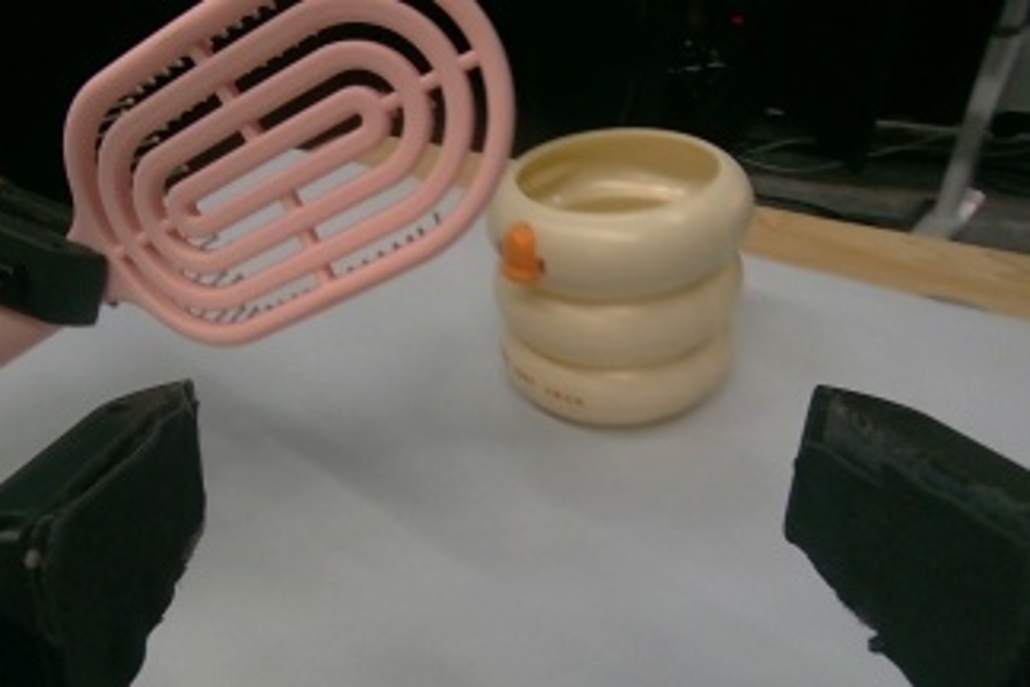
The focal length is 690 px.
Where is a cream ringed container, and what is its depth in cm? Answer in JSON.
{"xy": [618, 278], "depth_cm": 24.4}
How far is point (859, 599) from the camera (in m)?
0.078
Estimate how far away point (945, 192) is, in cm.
142.1
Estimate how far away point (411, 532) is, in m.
0.274
